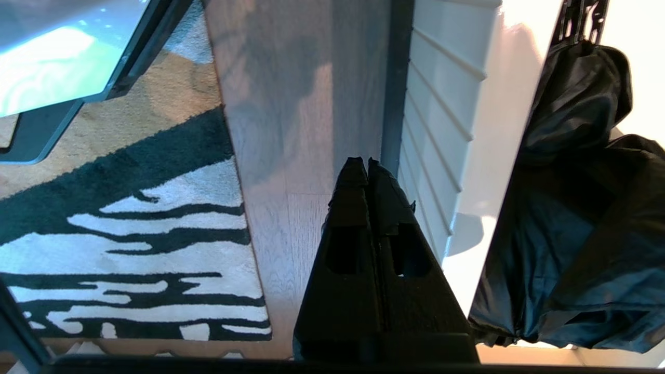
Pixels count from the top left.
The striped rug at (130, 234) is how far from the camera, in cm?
67.3 centimetres.

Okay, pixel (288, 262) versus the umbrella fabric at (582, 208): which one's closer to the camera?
The umbrella fabric at (582, 208).

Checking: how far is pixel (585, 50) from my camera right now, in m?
0.175 metres.

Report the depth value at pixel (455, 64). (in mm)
138 millimetres.

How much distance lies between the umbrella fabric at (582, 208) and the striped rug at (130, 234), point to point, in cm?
74.4 centimetres.

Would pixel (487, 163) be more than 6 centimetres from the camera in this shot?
Yes.

